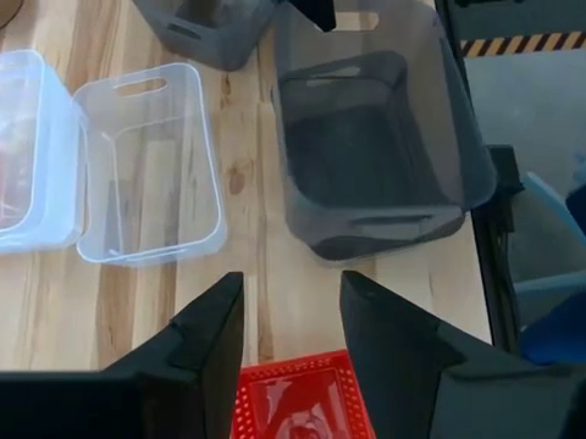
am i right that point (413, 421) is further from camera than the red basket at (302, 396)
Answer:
No
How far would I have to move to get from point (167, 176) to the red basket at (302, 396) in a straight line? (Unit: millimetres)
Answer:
279 mm
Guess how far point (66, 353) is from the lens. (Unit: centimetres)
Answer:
39.6 cm
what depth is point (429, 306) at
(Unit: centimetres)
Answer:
40.7 cm
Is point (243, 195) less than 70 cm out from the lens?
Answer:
Yes
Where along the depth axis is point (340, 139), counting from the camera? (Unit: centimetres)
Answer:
45.1 cm
